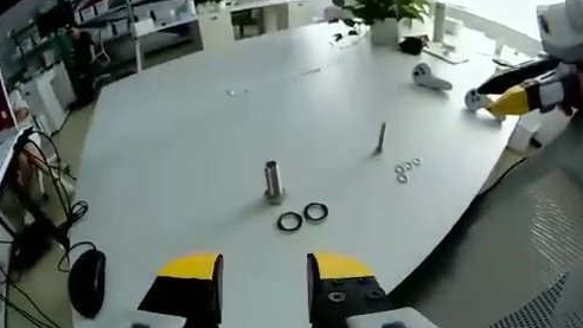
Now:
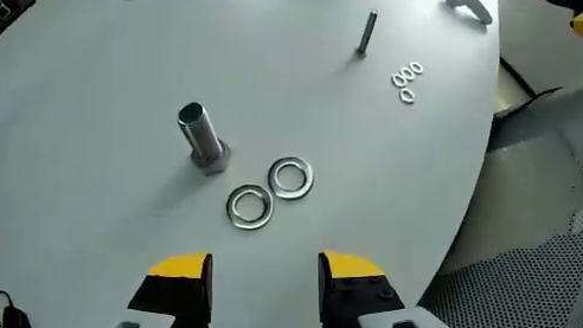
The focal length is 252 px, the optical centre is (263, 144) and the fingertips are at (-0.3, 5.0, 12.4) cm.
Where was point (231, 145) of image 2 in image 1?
[287, 191]
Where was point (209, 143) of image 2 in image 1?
[276, 184]
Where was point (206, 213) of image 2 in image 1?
[265, 223]
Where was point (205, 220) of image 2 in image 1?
[264, 227]
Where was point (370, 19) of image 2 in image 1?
[382, 129]
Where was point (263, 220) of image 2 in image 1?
[296, 230]
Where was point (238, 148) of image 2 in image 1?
[291, 194]
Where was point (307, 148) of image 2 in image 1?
[330, 198]
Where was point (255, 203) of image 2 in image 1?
[294, 221]
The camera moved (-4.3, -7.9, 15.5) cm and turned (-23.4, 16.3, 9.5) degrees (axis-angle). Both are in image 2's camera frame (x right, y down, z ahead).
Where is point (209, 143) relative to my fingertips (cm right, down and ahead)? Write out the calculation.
Same point in image 1: (276, 184)
Lens distortion: small
Corrected for the turn = (276, 184) rotated by (23.4, -16.3, -9.5) degrees = (200, 82)
Disparity in y = 82 - 143 = -61 px
Pixels from centre = 82 - 144 = -62 px
Depth = (focal length * move down - pixels from centre * move ahead) / disparity = (252 * (-7.9) - (-62) * 15.5) / (-61) = (-1990.8 - (-961)) / (-61) = -1029.8 / (-61) = 16.9 cm
Right of the camera = (x - centre x) * depth / focal length = (209 - 263) * 16.9 / 252 = -3.6 cm
Down from the camera = (y - centre y) * depth / focal length = (143 - 144) * 16.9 / 252 = -0.1 cm
Offset = (right, down, depth) - fingertips = (-3.6, -0.1, 16.9) - (-0.3, 5.0, 12.4) = (-3.3, -5.1, 4.5) cm
Between the fingers? no
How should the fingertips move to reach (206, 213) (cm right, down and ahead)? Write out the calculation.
Same point in image 1: (265, 223)
Lens distortion: small
Corrected for the turn = (265, 223) rotated by (23.4, -16.3, -9.5) degrees = (197, 123)
Disparity in y = 123 - 213 = -90 px
Pixels from centre = 123 - 144 = -21 px
Depth = (focal length * move down - pixels from centre * move ahead) / disparity = (252 * (-7.9) - (-21) * 15.5) / (-90) = (-1990.8 - (-325.5)) / (-90) = -1665.3 / (-90) = 18.5 cm
Right of the camera ~ -4.3 cm
Down from the camera ~ 5.3 cm
Offset = (right, down, depth) - fingertips = (-4.3, 5.3, 18.5) - (-0.3, 5.0, 12.4) = (-4.0, 0.3, 6.1) cm
Between the fingers? no
